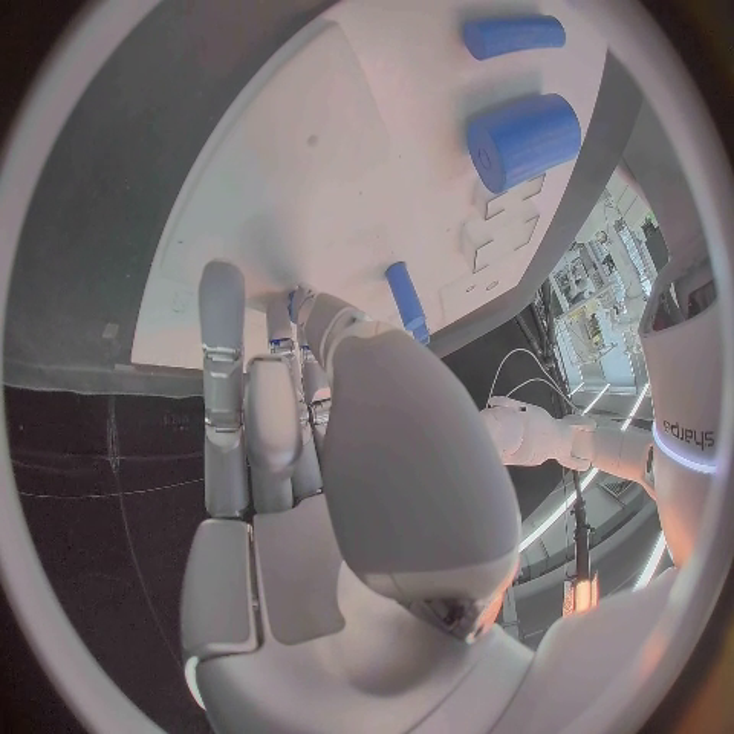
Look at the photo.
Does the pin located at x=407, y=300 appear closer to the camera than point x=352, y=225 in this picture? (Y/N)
N
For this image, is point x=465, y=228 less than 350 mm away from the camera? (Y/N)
Y
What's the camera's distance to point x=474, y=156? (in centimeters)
Roughly 8.2 cm from the viewpoint.
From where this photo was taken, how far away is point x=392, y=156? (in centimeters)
Point x=392, y=156 sits about 8.4 cm away.
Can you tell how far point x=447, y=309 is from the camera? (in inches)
About 11.5 in.
